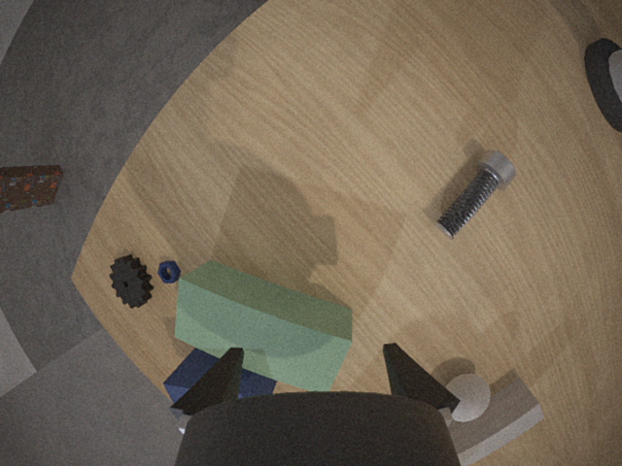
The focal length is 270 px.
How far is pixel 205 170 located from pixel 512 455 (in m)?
0.470

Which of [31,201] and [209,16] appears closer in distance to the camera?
[209,16]

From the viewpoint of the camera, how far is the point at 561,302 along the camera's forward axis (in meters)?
0.153

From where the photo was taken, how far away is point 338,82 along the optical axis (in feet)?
0.496

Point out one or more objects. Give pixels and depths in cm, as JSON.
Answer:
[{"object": "nut", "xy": [165, 274], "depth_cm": 18.9}, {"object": "block", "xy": [263, 325], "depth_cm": 14.2}, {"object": "gear", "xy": [131, 281], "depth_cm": 18.6}, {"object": "bolt", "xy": [477, 191], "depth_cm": 13.4}, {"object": "ball", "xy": [469, 396], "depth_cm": 14.4}]

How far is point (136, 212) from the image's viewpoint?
0.614 ft

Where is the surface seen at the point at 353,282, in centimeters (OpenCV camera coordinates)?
(2.8, 3.2, 17.3)

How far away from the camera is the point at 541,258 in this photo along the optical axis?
0.151 meters

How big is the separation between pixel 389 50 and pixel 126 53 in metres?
1.742

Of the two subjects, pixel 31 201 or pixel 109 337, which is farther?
pixel 31 201

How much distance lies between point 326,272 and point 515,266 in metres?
0.140

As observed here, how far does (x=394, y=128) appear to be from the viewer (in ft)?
0.499

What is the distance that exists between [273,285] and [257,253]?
24 millimetres

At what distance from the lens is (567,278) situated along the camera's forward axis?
149 mm

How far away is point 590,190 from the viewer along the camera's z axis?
134mm

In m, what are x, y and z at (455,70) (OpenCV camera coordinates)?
(0.096, -0.108, 0.138)

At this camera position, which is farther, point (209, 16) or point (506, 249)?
point (209, 16)

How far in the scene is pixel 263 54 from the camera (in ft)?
0.502
